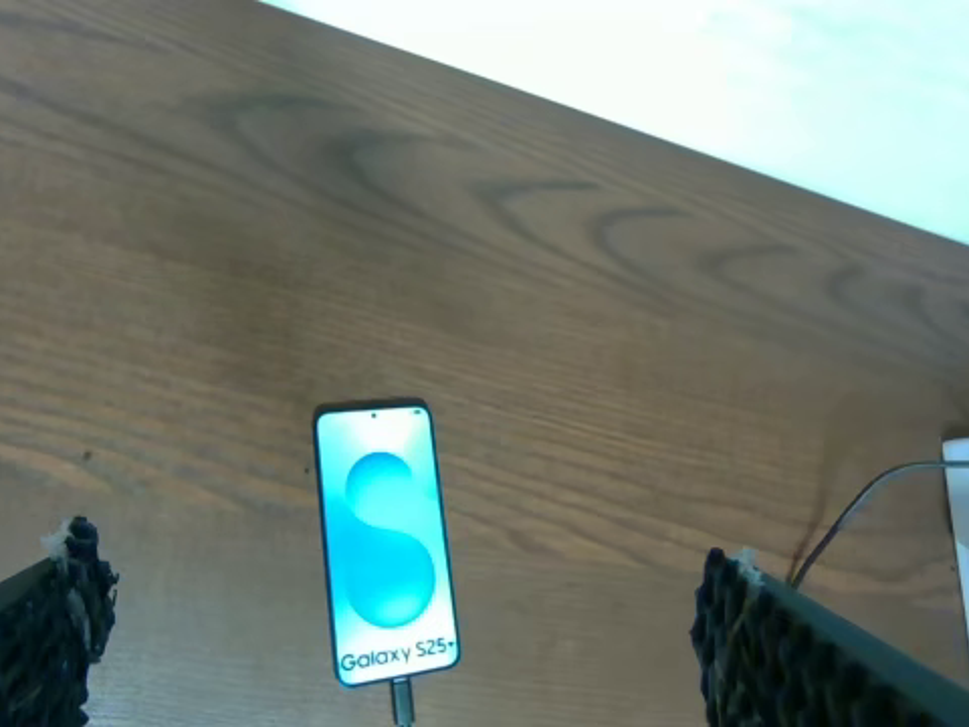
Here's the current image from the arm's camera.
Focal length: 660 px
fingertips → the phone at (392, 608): 30.7 cm
